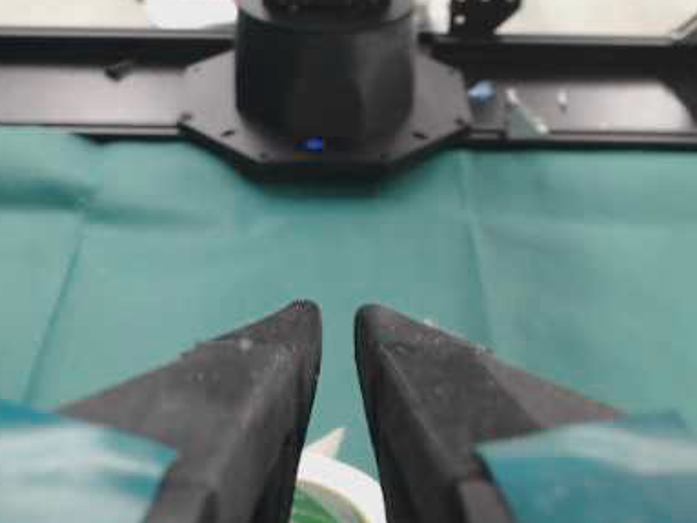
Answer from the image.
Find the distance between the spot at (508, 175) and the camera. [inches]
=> The spot at (508, 175) is at a depth of 32 inches.
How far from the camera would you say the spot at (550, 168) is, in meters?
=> The camera sees the spot at (550, 168) at a depth of 0.81 meters.
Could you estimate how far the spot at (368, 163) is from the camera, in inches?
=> The z-distance from the camera to the spot at (368, 163) is 30 inches.
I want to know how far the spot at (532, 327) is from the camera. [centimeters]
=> From the lens, the spot at (532, 327) is about 67 centimeters away.
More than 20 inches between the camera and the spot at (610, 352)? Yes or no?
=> yes
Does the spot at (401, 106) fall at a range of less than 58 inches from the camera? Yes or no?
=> yes
